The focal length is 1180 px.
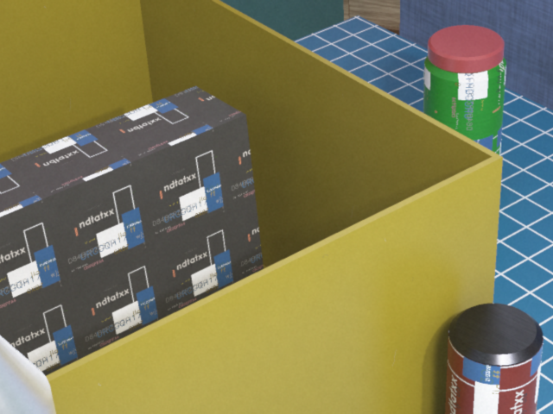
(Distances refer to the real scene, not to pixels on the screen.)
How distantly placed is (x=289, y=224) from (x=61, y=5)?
0.245 meters

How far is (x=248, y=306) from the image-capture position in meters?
0.593

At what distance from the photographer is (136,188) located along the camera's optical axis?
30.36 inches

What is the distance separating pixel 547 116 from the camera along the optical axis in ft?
3.686

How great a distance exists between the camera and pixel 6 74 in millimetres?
909

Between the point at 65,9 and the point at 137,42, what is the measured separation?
7.7 cm

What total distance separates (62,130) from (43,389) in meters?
0.518

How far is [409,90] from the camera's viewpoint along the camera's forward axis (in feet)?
3.870

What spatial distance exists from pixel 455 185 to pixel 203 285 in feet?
0.824

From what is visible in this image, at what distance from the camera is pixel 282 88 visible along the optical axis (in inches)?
32.44

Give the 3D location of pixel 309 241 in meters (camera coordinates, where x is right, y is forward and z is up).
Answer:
(0.025, 0.877, -0.026)

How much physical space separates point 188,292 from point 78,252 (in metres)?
0.103

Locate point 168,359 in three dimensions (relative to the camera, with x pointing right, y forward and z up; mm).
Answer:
(-53, 574, -74)

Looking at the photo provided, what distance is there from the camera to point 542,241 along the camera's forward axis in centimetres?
96.4

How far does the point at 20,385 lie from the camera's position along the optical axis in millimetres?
457

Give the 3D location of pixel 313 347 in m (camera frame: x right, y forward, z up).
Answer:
(0.020, 0.639, -0.076)

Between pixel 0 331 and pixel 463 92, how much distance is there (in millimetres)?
422

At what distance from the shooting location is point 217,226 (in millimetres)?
827
